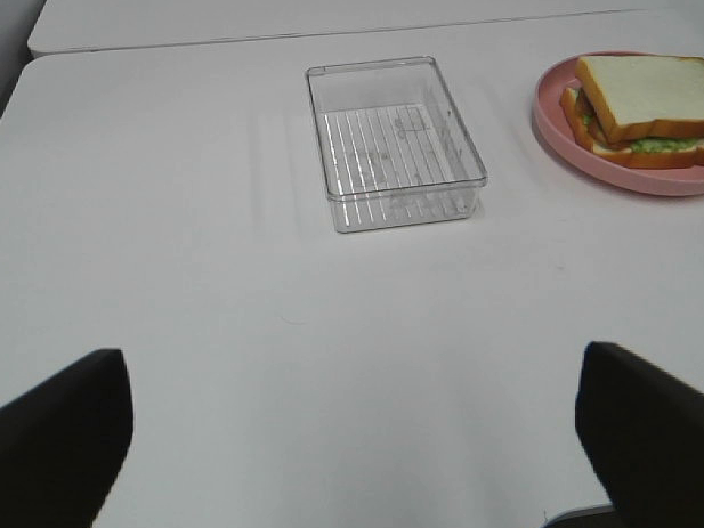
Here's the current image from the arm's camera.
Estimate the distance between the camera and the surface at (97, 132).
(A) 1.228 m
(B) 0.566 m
(B) 0.566 m
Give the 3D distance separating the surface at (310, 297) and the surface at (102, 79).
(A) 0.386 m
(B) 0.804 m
(A) 0.386 m
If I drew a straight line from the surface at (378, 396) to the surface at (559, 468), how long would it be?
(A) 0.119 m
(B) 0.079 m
(A) 0.119 m
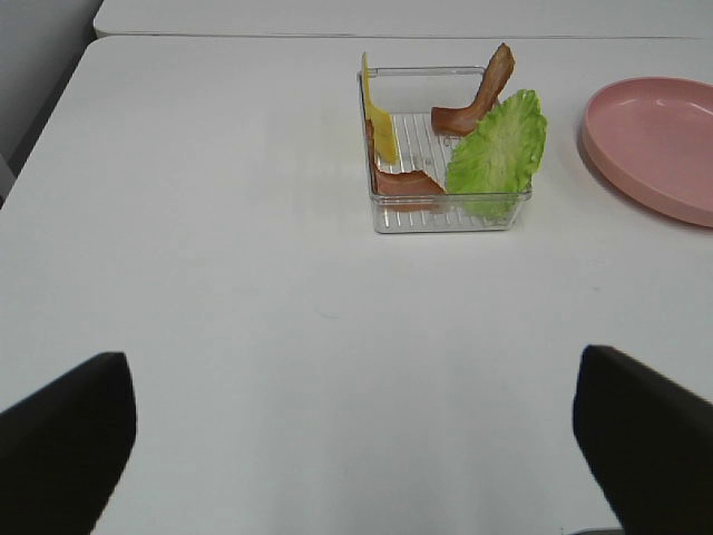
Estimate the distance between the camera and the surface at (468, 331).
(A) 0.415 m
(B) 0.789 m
(A) 0.415 m
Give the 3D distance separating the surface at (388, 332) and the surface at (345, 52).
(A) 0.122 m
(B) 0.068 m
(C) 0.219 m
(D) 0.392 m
(D) 0.392 m
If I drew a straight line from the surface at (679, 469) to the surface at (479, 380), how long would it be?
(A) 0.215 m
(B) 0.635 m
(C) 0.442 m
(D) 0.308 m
(D) 0.308 m
